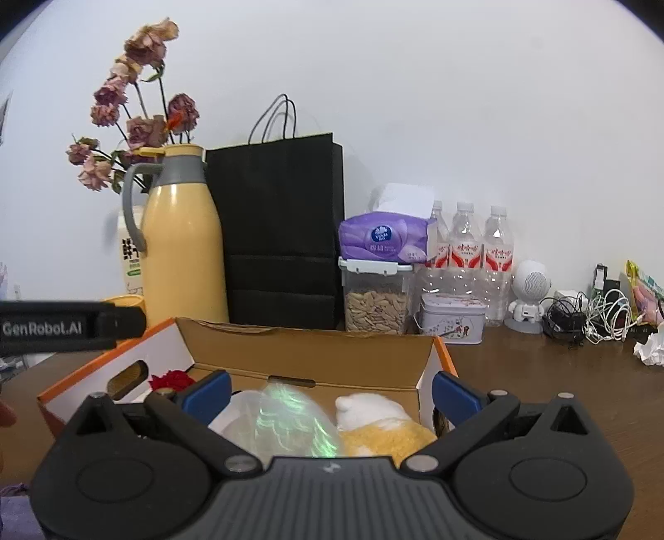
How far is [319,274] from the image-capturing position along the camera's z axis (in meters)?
0.501

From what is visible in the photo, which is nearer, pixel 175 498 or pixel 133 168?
pixel 175 498

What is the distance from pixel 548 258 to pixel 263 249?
1.844ft

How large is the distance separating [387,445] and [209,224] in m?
0.385

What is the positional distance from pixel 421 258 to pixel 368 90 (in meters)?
0.363

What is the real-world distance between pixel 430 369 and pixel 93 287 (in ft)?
3.237

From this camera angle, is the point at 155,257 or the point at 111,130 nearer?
the point at 155,257

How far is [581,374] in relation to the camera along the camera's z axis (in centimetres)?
33.5

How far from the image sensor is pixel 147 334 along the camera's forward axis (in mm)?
312

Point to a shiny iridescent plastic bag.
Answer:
(286, 424)

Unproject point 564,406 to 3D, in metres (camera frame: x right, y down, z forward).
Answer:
(0.070, 0.033, 0.070)

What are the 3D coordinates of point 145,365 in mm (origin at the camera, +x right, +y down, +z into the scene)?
(-213, 74, 299)

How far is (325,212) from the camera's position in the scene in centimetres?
47.1

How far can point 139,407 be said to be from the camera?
78mm

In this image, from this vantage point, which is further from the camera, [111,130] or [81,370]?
[111,130]

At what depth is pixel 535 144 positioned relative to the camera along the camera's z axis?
46.3cm

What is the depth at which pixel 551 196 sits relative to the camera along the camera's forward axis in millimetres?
484

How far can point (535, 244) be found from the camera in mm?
518
